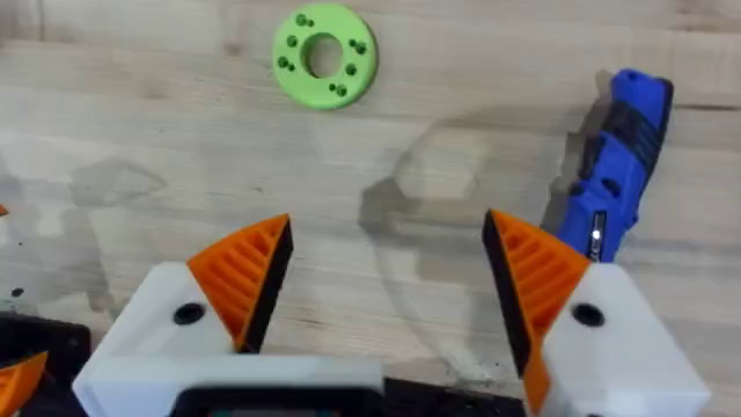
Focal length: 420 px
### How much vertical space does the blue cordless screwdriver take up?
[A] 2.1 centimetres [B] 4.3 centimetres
B

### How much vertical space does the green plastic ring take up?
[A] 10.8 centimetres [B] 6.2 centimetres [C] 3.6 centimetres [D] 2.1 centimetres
D

